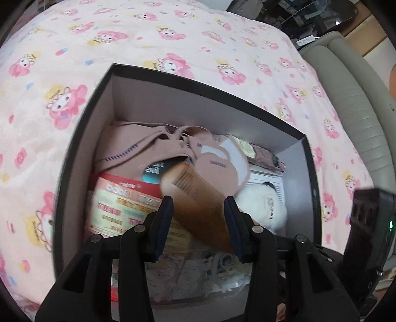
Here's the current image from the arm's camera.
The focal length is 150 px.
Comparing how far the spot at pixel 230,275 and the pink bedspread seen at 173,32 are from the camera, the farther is the pink bedspread seen at 173,32.
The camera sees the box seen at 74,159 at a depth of 85 mm.
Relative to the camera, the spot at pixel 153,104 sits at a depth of 164 mm.
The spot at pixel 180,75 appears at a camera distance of 261 mm.
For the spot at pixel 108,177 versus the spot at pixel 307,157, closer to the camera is the spot at pixel 108,177.
